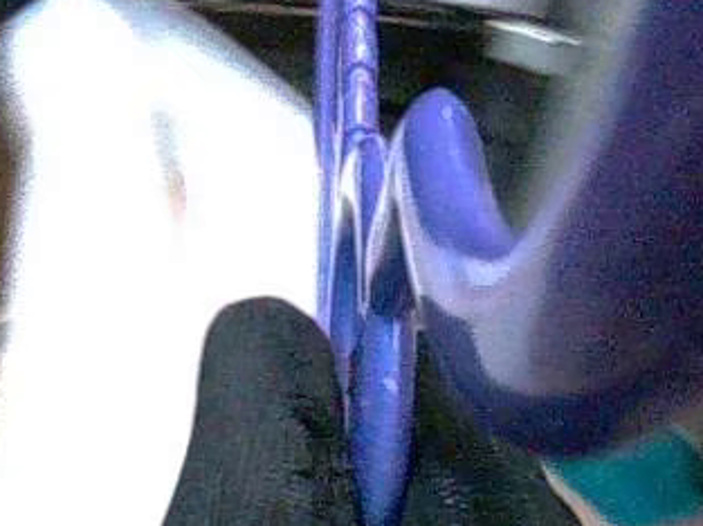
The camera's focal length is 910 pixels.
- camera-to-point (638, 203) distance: 6.3 centimeters.
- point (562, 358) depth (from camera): 6.6 centimeters.
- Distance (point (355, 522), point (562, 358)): 1.9 centimeters.
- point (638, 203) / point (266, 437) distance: 3.2 centimeters.
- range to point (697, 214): 6.2 centimeters.
